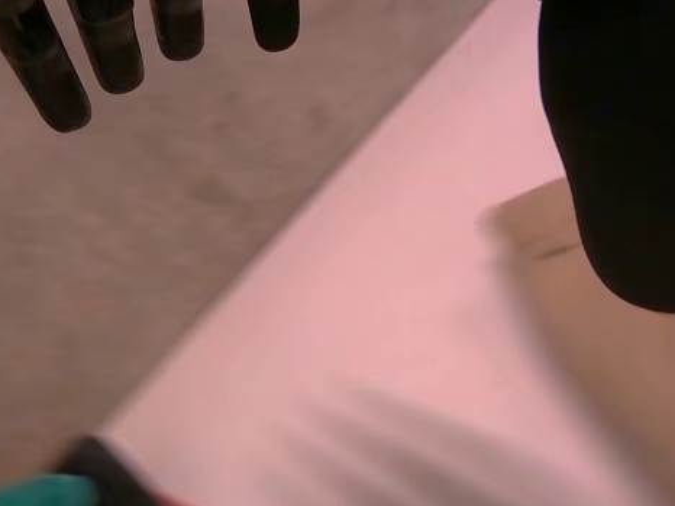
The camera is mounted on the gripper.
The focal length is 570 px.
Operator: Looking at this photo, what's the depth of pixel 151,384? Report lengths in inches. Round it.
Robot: about 25 inches
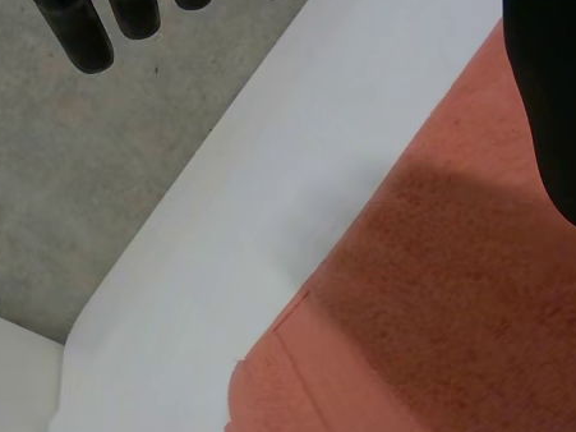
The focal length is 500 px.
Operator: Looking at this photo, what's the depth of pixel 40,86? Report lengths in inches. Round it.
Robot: about 22 inches
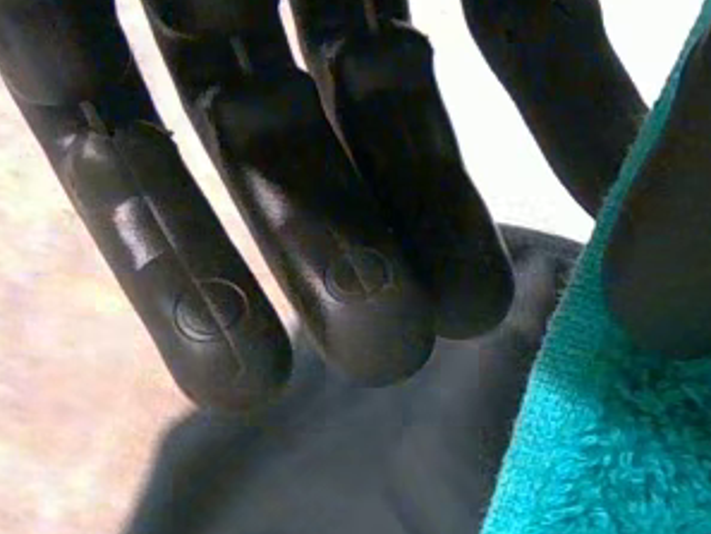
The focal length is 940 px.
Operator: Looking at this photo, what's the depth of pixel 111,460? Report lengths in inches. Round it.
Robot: about 22 inches
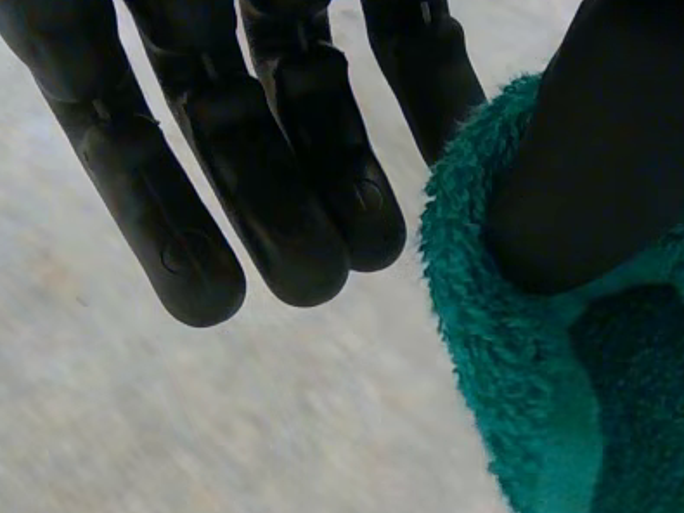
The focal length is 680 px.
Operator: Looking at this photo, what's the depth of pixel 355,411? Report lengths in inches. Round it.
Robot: about 22 inches
